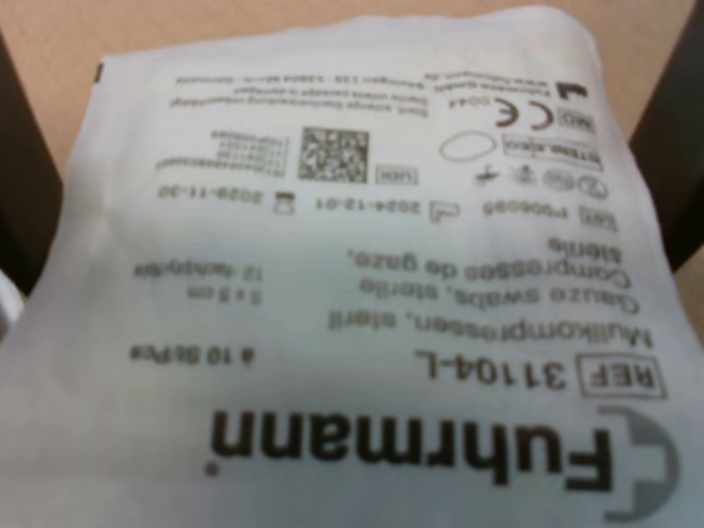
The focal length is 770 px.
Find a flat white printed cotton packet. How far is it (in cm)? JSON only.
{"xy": [328, 348], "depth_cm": 7.4}
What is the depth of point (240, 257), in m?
0.081
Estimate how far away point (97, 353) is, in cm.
7.6
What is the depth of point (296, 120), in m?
0.095
